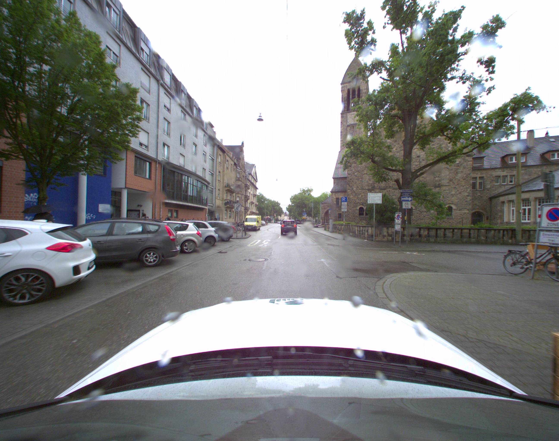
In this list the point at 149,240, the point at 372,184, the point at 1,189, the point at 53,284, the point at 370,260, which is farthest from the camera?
the point at 372,184

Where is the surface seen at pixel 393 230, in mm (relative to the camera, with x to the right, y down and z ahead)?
(8180, 793, 15533)

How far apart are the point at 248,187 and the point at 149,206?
4762 cm

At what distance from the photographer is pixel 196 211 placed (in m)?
31.6

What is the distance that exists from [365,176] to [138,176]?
30387 mm

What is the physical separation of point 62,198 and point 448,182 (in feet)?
133

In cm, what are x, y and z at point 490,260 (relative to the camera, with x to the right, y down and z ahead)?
(879, 171, 887)

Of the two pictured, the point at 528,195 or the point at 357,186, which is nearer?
the point at 528,195

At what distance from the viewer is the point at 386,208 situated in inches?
1170

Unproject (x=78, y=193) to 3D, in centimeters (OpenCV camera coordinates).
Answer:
(-1391, -173, 1422)

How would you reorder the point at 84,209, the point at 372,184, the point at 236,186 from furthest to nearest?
the point at 236,186 > the point at 372,184 > the point at 84,209

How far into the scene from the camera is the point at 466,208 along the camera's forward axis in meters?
28.1

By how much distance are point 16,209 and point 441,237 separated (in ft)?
84.3

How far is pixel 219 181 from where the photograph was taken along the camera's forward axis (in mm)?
42128

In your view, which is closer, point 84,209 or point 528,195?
point 84,209

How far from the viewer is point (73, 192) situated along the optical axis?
563 inches

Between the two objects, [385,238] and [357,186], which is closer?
[385,238]

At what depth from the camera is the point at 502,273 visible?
264 inches

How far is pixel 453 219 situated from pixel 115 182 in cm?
3928

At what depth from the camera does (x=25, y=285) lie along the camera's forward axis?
144 inches

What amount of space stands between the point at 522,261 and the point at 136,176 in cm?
2481

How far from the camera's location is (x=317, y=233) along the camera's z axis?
25291mm

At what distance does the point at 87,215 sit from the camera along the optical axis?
15.1 meters
